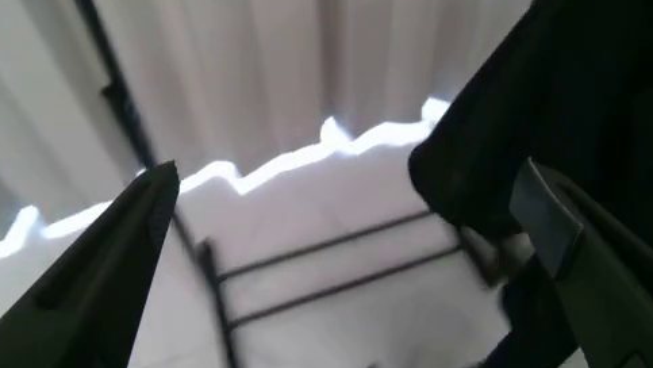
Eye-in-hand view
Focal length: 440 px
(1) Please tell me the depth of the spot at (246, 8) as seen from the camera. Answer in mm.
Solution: 1051
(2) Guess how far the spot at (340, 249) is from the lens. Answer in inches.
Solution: 50.3
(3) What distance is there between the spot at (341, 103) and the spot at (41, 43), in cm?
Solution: 82.0
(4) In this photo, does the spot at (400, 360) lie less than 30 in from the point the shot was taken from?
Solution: no
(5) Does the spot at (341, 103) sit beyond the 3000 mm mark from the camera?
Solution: no
